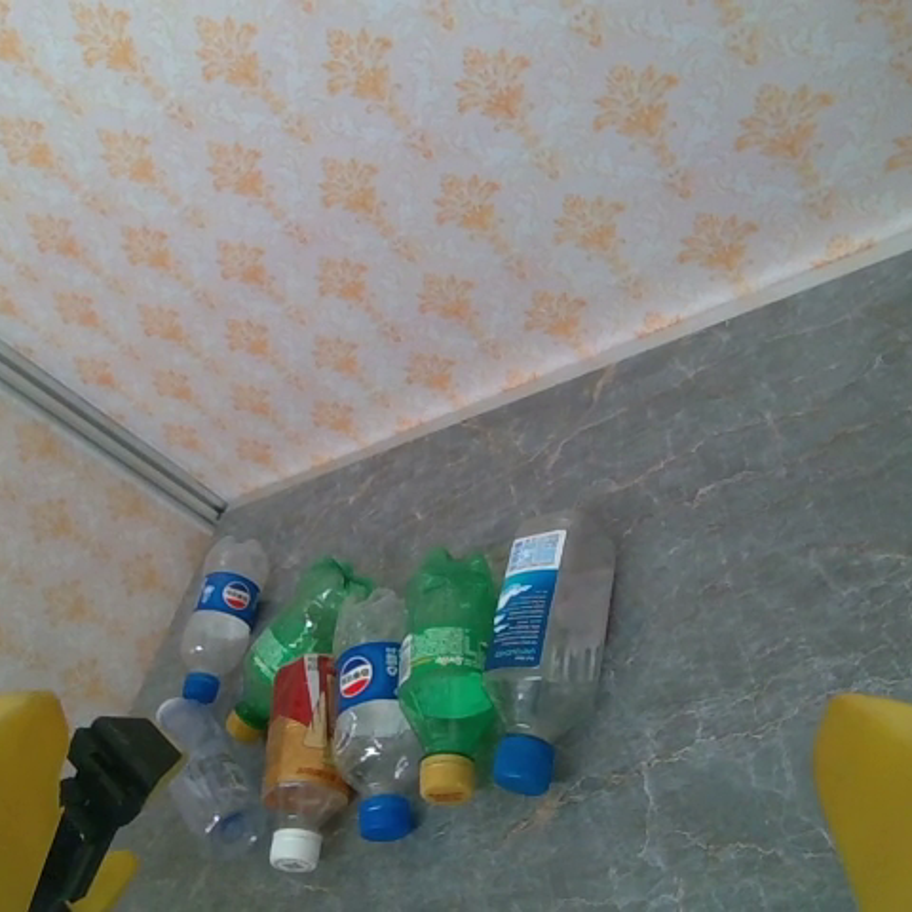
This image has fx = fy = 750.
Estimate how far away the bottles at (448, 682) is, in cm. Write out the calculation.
Actual size ≈ 15.3 cm
Edge pixels: (448, 553), (448, 802)
Size in the image = 802 - 553 = 249 px
Distance from the camera = focal length * actual size / size in the image = 750 * 15.3 / 249 = 46.1 cm
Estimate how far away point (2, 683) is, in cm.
75.9
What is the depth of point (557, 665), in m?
0.397
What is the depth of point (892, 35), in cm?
42.2
